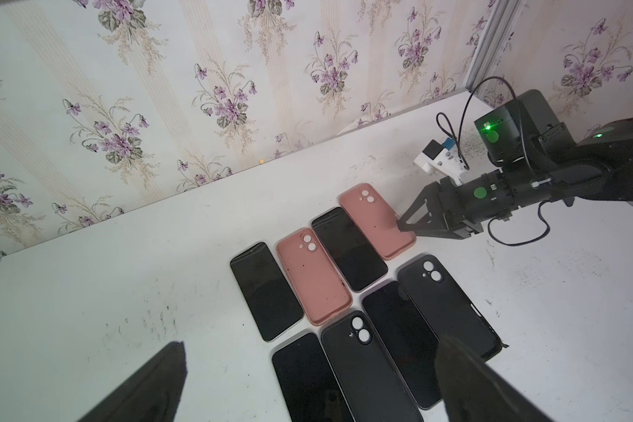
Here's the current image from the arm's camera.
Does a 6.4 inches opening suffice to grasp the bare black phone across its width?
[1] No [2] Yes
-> 2
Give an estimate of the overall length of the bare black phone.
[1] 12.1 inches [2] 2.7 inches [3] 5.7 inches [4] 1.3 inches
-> 3
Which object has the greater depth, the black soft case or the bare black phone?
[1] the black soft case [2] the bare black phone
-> 2
